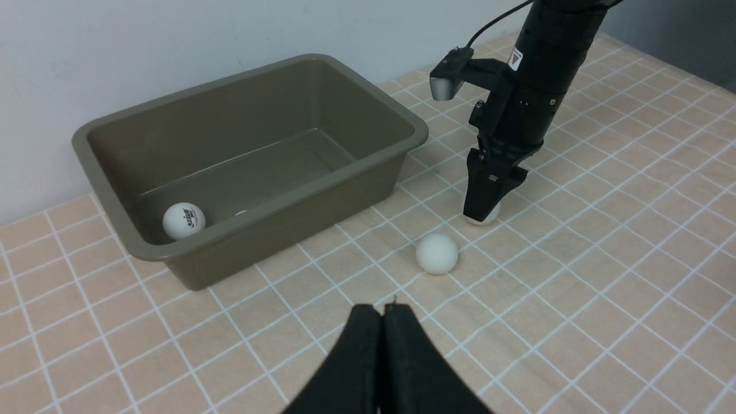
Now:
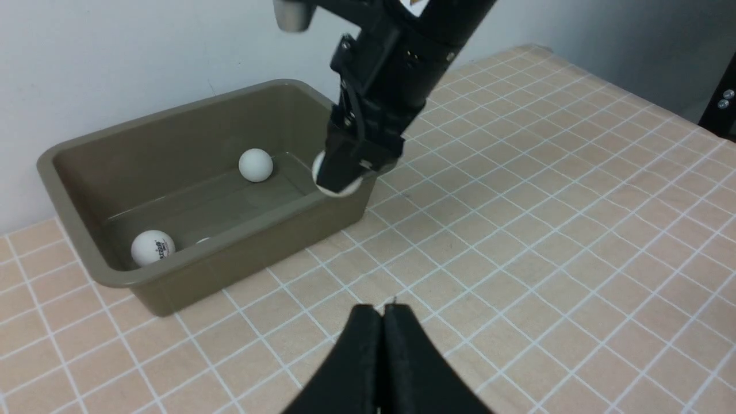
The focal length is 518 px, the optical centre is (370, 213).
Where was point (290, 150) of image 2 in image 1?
[319, 126]
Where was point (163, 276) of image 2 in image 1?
[197, 251]
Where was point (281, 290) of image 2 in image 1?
[311, 266]
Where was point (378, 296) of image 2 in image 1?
[407, 273]
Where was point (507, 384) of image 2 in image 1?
[540, 361]
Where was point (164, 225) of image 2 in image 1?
[195, 200]
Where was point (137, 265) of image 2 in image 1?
[171, 239]
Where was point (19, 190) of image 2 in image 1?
[55, 167]
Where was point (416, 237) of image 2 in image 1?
[446, 213]
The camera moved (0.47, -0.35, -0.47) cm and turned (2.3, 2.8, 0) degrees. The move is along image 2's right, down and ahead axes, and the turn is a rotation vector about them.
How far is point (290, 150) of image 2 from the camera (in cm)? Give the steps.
In image 1: (319, 126)
Lens distortion: small
Corrected for the turn = (319, 126) rotated by (-2.3, -2.8, 0) degrees = (294, 147)
Parallax in x = 294 − 290 = 4 px, too small to triangulate
Estimated depth ≈ 68.9 cm
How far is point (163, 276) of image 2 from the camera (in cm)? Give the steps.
In image 1: (197, 251)
Lens distortion: small
Corrected for the turn = (197, 251) rotated by (-2.3, -2.8, 0) degrees = (168, 273)
Parallax in x = 168 − 163 = 5 px, too small to triangulate
Estimated depth ≈ 42.0 cm
